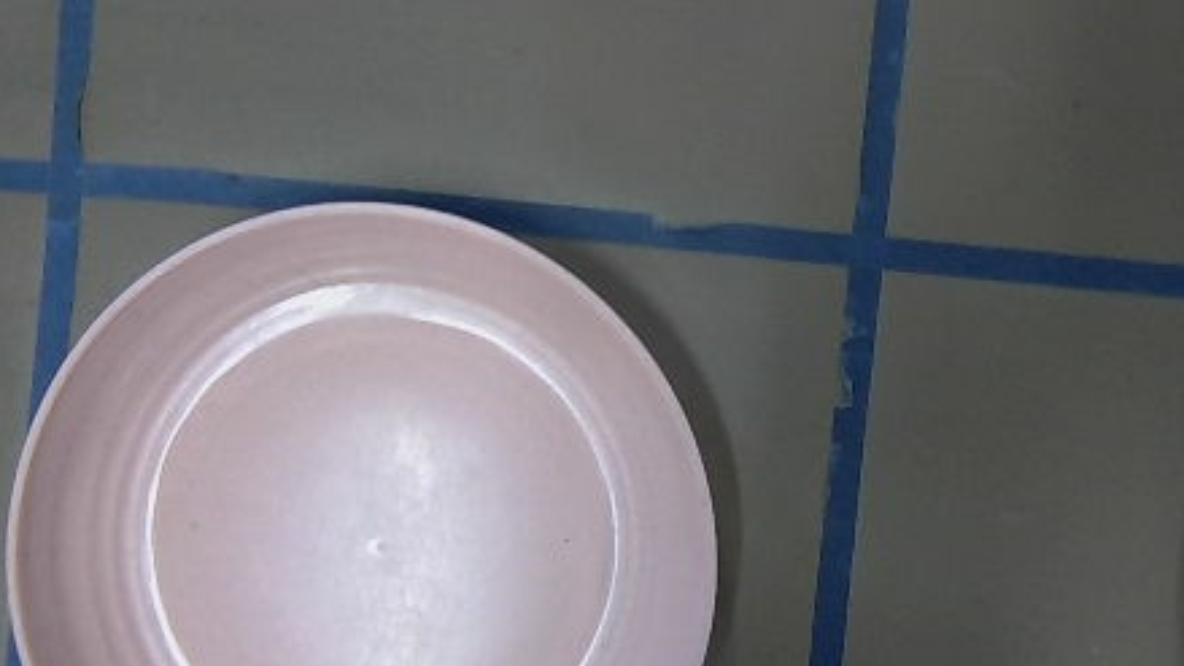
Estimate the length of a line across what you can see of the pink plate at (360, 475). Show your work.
Actual size ≈ 20.4 cm
Edge pixels: (10, 513), (713, 593)
Size in the image = √((713 - 10)² + (593 - 513)²) = 708 px
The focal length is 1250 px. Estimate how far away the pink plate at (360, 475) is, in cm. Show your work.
Depth = focal length × actual size / size in the image = 1250 × 20.4 / 708 = 36.0 cm
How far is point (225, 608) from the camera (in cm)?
38.0
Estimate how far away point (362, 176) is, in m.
0.380
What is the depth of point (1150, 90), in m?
0.374
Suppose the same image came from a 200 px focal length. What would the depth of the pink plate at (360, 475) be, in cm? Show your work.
Depth = focal length × actual size / size in the image = 200 × 20.4 / 708 = 5.8 cm
